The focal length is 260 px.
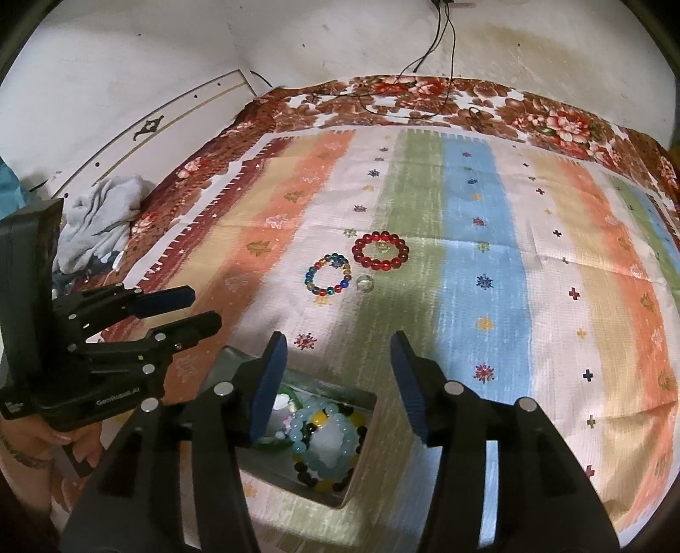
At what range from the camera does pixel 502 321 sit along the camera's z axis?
24.9 centimetres

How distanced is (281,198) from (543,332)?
1.535 ft

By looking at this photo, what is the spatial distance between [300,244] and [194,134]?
82.0 cm

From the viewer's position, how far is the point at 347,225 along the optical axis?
0.39 metres

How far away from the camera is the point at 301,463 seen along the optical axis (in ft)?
0.63

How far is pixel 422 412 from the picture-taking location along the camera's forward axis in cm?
7.3

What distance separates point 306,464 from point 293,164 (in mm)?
563

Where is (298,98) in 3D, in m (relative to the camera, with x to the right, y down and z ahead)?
(-0.162, -0.696, 0.846)

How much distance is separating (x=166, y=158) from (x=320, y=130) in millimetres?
558

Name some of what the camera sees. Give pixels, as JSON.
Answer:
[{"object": "light blue bead bracelet", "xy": [327, 442]}, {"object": "black-and-yellow bead bracelet", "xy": [324, 477]}]

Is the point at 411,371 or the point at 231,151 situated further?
the point at 231,151

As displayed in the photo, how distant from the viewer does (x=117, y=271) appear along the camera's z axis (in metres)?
0.40

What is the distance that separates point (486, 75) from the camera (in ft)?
2.13

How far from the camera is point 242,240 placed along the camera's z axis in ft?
1.34

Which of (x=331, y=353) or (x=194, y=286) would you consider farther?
(x=194, y=286)

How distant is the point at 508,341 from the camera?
232 mm

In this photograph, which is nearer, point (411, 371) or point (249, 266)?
point (411, 371)

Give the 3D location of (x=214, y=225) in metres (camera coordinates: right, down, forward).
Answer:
(-0.241, -0.096, 0.458)
